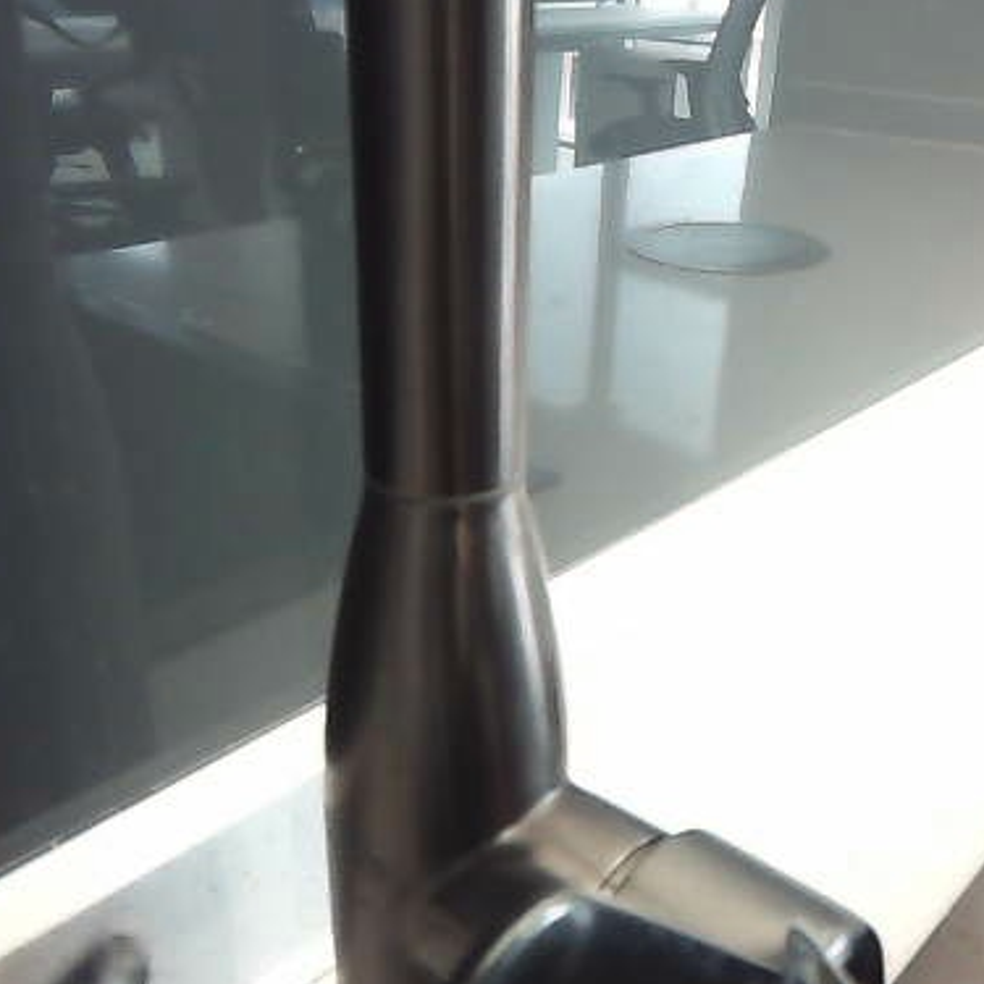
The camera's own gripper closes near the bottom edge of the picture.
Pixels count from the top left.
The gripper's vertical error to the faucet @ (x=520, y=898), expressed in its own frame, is 2.3 in down.
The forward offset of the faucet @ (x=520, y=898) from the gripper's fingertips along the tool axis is 2.4 in.
